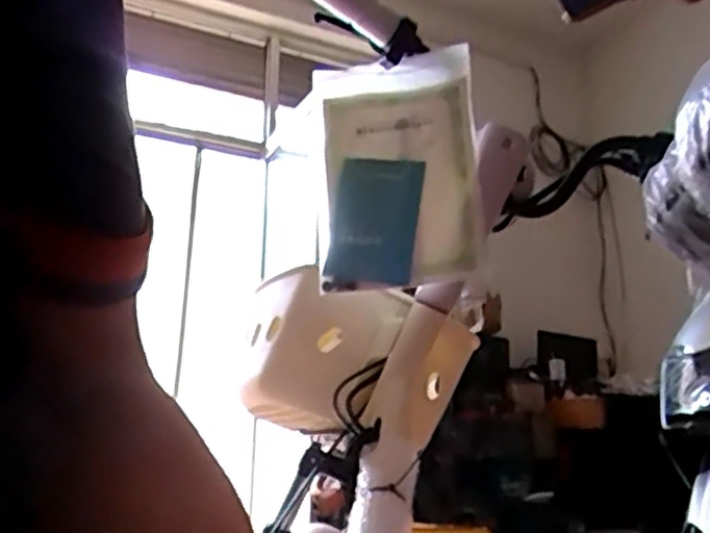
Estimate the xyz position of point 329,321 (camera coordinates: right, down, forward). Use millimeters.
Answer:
(-36, 77, 1034)

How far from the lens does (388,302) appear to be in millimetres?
1021

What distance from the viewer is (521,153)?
965mm

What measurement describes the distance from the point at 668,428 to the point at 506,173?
106.9cm

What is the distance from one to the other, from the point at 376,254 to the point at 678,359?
110.2 centimetres

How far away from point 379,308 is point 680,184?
55.6 cm

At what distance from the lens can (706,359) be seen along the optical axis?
1726mm

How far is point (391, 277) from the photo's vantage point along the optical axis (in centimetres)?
97.0

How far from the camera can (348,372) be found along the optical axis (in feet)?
3.36

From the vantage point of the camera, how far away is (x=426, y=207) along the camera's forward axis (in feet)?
3.23

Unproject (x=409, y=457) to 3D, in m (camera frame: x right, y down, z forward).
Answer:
(0.068, 0.239, 0.917)

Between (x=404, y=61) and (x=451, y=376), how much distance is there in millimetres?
455

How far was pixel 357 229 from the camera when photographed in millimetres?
1000

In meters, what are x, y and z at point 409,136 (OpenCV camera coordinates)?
(0.076, -0.181, 1.024)

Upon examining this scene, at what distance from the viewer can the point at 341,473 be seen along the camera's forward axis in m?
0.96

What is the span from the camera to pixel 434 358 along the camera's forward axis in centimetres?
107.0

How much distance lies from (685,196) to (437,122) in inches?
20.26

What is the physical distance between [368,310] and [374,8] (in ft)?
1.36
